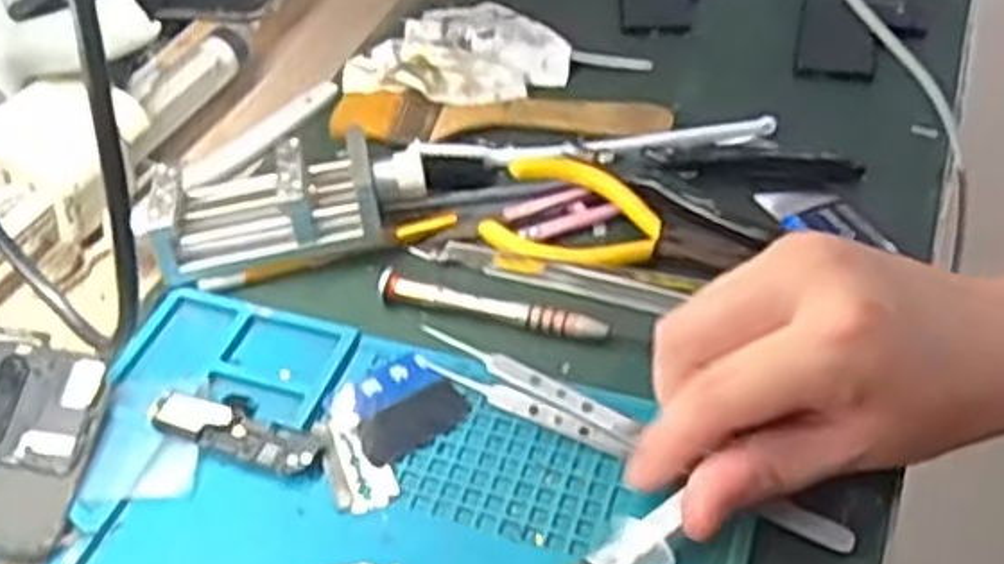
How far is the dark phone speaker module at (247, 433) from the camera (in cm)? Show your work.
Edge pixels: (152, 406), (317, 461)
Actual span across the view ≈ 6.5 cm
Apparent span = √((317 - 152)² + (461 - 406)²) = 174 px
Focal length ≈ 1060 px
Distance from the camera = focal length · actual span / apparent span = 1060 · 6.5 / 174 = 39.6 cm
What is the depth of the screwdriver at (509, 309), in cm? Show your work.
Edge pixels: (377, 282), (610, 337)
Actual span across the view ≈ 9.7 cm
Apparent span = √((610 - 377)² + (337 - 282)²) = 239 px
Distance from the camera = focal length · actual span / apparent span = 1060 · 9.7 / 239 = 43.0 cm
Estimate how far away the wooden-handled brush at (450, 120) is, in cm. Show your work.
Edge pixels: (329, 116), (676, 116)
Actual span across the view ≈ 17.3 cm
Apparent span = 676 - 329 = 347 px
Distance from the camera = focal length · actual span / apparent span = 1060 · 17.3 / 347 = 52.8 cm
